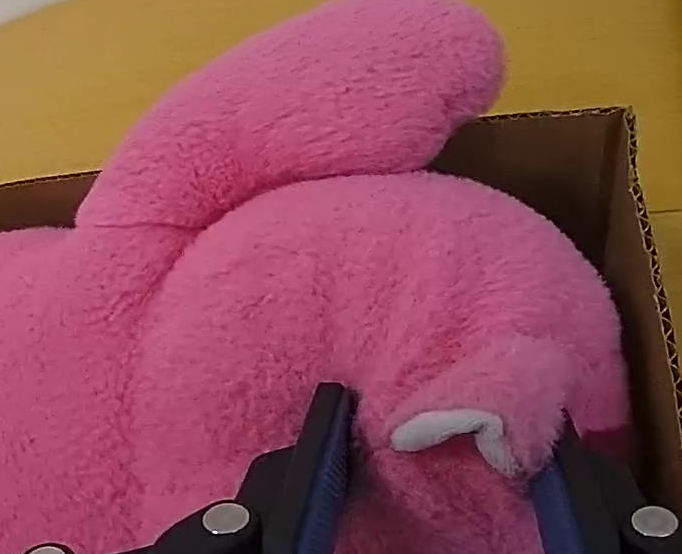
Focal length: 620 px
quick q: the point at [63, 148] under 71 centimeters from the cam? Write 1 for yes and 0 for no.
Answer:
1
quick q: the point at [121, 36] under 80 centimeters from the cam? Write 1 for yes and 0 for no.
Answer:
1
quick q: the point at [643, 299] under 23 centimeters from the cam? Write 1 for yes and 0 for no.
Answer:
1
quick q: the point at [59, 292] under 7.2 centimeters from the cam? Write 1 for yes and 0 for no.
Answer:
0
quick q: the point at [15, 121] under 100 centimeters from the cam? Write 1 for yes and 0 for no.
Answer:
1
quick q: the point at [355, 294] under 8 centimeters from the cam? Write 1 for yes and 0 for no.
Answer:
0
